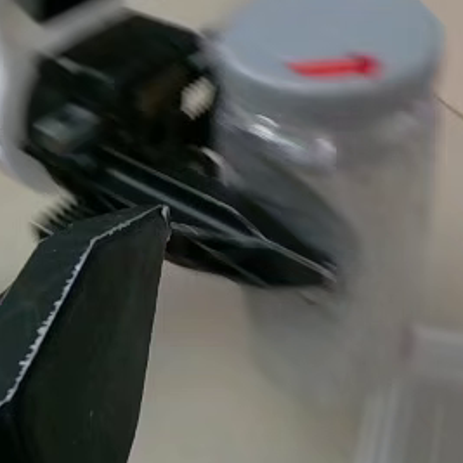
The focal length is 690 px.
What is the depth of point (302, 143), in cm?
14.7
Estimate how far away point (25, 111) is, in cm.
18.6
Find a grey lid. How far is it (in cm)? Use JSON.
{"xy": [339, 52], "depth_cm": 14.6}
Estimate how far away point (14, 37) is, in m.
0.178
